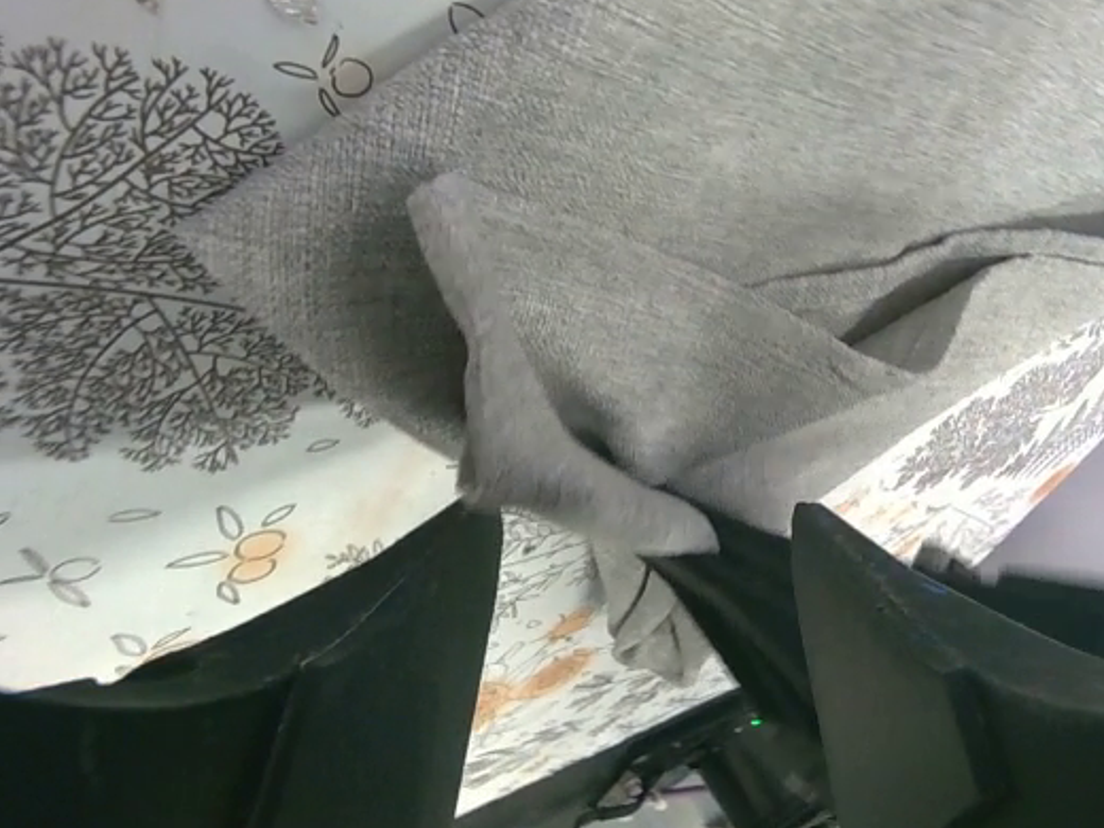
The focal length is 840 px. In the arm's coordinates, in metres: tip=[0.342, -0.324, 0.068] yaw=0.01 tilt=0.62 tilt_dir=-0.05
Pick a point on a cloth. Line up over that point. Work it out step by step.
Cloth: pixel (682, 234)
Where the gripper would land: (556, 411)
Offset right in the image ≈ 0.034 m
Offset up in the image ≈ 0.025 m
Image right, in the arm's axes = (cos(yaw), sin(yaw)) = (cos(0.01), sin(0.01)) = (1.000, 0.010)
Image up, in the arm's axes = (-sin(yaw), cos(yaw)) = (-0.010, 1.000)
Move = offset right · image right + offset up · image up = 0.034 · (1.000, 0.010) + 0.025 · (-0.010, 1.000) = (0.034, 0.025) m
New position = tip + move = (0.342, -0.324) + (0.034, 0.025) = (0.376, -0.299) m
Length of the move = √(0.034² + 0.025²) = 0.042 m
Lined up before the move (within 0.02 m)? 0.042 ≥ 0.02, so no
